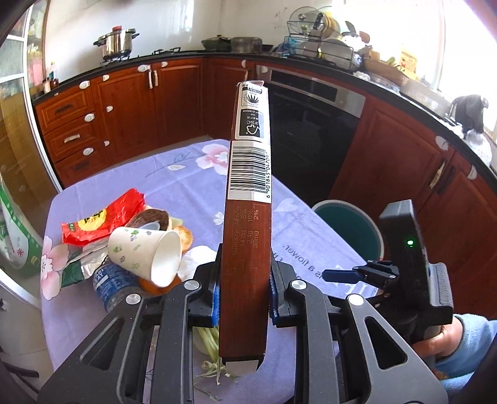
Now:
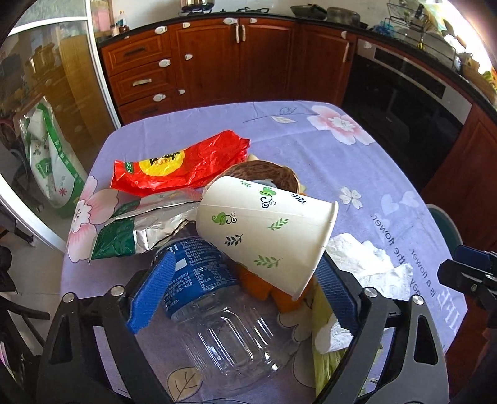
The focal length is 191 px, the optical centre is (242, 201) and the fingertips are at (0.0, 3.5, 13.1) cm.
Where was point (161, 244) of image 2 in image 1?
[96, 271]
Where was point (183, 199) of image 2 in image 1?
[105, 244]
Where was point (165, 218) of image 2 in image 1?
[96, 256]
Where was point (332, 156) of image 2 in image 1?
[212, 190]
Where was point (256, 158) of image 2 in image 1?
[148, 207]
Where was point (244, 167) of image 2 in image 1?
[141, 215]
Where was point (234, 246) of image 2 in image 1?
[123, 262]
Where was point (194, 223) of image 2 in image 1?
[109, 255]
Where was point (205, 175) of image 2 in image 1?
[120, 225]
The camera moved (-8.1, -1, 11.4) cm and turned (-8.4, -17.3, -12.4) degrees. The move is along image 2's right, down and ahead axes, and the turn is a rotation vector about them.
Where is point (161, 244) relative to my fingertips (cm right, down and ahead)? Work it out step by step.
Same point in image 1: (96, 271)
Lens distortion: too large to triangulate
Estimated depth: about 14.5 cm
Right of the camera: about -6.7 cm
Down from the camera: about 3.5 cm
Offset = (right, down, depth) - fingertips = (-6.7, 3.5, 14.5) - (0.0, 3.5, 13.1) = (-6.7, 0.0, 1.4) cm
Between the fingers? no
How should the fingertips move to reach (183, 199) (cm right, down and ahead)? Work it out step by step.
Same point in image 1: (105, 244)
Lens distortion: too large to triangulate
Estimated depth: about 17.5 cm
Right of the camera: about -5.7 cm
Down from the camera: about -0.2 cm
Offset = (right, down, depth) - fingertips = (-5.7, -0.2, 17.5) - (0.0, 3.5, 13.1) = (-5.7, -3.7, 4.4) cm
Between the fingers? no
